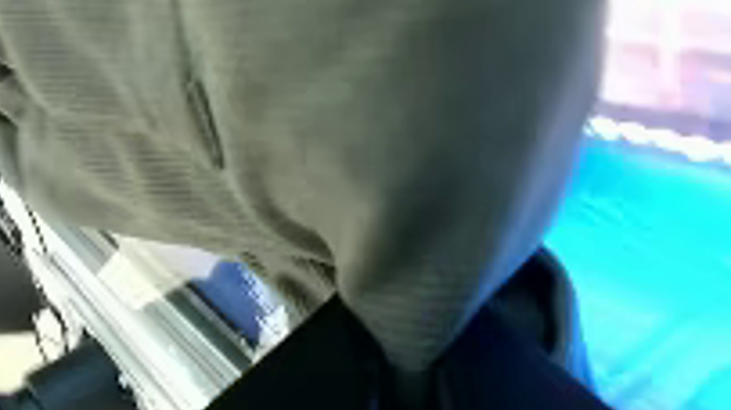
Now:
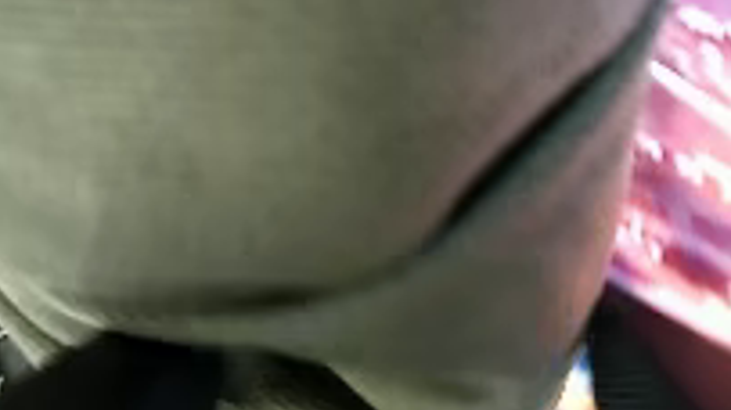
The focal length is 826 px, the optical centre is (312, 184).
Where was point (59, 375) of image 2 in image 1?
on the gripper
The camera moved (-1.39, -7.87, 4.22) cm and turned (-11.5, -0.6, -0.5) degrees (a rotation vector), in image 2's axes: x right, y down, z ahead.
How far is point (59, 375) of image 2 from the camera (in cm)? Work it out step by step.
In image 1: it moves with the camera, so can't triangulate
Depth by eye ≈ 11.5 cm
